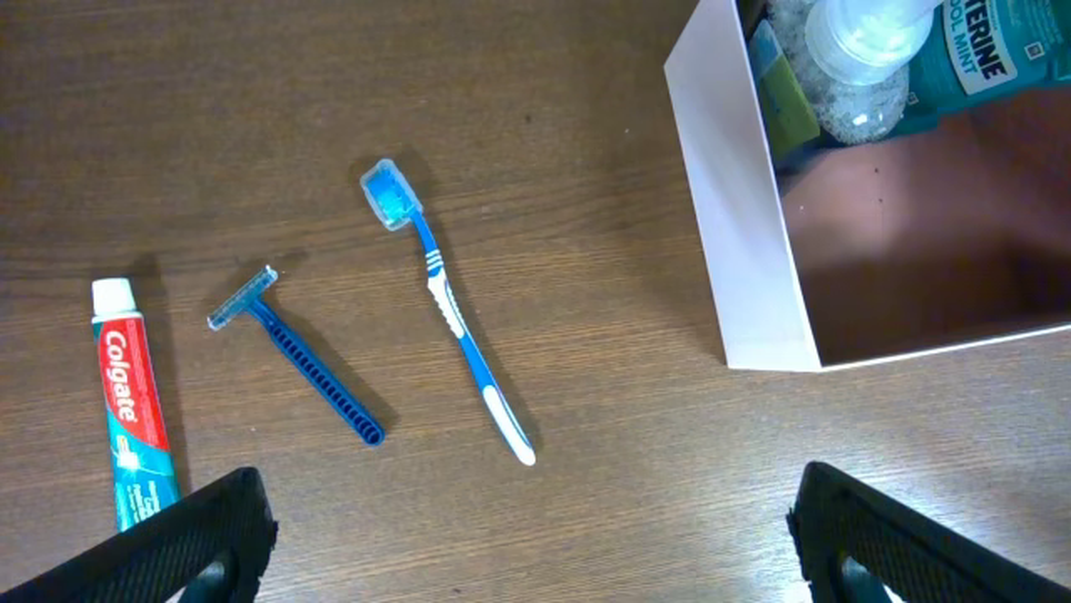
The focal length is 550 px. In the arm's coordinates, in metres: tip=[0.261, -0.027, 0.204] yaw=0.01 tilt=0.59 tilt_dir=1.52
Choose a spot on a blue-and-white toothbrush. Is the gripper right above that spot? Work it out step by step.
Blue-and-white toothbrush: pixel (389, 191)
Spot straight below the gripper: (519, 410)
Offset right in the image ~ -0.076 m
Offset up in the image ~ 0.121 m
Image right, in the arm's axes = (cos(yaw), sin(yaw)) = (cos(0.01), sin(0.01)) = (1.000, 0.010)
Image up, in the arm's axes = (-sin(yaw), cos(yaw)) = (-0.010, 1.000)
Move = offset right * image right + offset up * image up = -0.076 * (1.000, 0.010) + 0.121 * (-0.010, 1.000) = (-0.077, 0.120) m
Goal = tip + move = (0.261, -0.027) + (-0.077, 0.120) = (0.184, 0.093) m
Length of the move = sqrt((-0.077)**2 + 0.120**2) = 0.143 m
Lined up (within 0.02 m)? 0.143 >= 0.02, so no
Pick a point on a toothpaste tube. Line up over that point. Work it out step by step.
Toothpaste tube: pixel (146, 486)
Spot straight below the gripper: (519, 410)
Offset right in the image ~ -0.195 m
Offset up in the image ~ -0.040 m
Image right, in the arm's axes = (cos(yaw), sin(yaw)) = (cos(0.01), sin(0.01)) = (1.000, 0.010)
Image up, in the arm's axes = (-sin(yaw), cos(yaw)) = (-0.010, 1.000)
Move = offset right * image right + offset up * image up = -0.195 * (1.000, 0.010) + (-0.040) * (-0.010, 1.000) = (-0.195, -0.042) m
Goal = tip + move = (0.261, -0.027) + (-0.195, -0.042) = (0.066, -0.069) m
Length of the move = sqrt((-0.195)**2 + (-0.042)**2) = 0.199 m
Lined up already (within 0.02 m)? 0.199 >= 0.02, so no
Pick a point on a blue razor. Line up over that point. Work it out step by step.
Blue razor: pixel (243, 302)
Spot straight below the gripper: (519, 410)
Offset right in the image ~ -0.153 m
Offset up in the image ~ 0.058 m
Image right, in the arm's axes = (cos(yaw), sin(yaw)) = (cos(0.01), sin(0.01)) = (1.000, 0.010)
Image up, in the arm's axes = (-sin(yaw), cos(yaw)) = (-0.010, 1.000)
Move = offset right * image right + offset up * image up = -0.153 * (1.000, 0.010) + 0.058 * (-0.010, 1.000) = (-0.154, 0.056) m
Goal = tip + move = (0.261, -0.027) + (-0.154, 0.056) = (0.107, 0.029) m
Length of the move = sqrt((-0.154)**2 + 0.056**2) = 0.164 m
Lined up already (within 0.02 m)? 0.164 >= 0.02, so no
